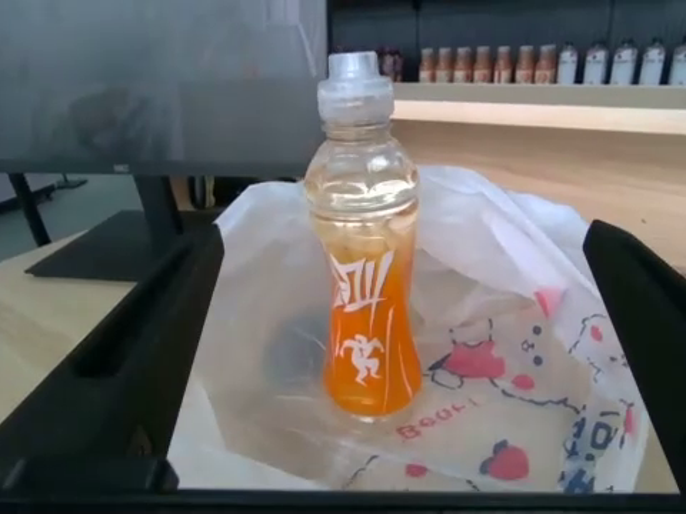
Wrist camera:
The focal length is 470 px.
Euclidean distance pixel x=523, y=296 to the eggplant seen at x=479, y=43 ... can't see any eggplant
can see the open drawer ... 0
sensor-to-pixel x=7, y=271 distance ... 57.9 cm
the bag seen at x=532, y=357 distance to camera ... 34.1 cm
